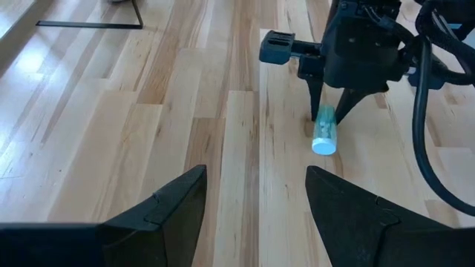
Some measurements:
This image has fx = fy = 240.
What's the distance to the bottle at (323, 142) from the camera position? About 26.8 centimeters
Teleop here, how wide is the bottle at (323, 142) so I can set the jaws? About 2.4 centimeters
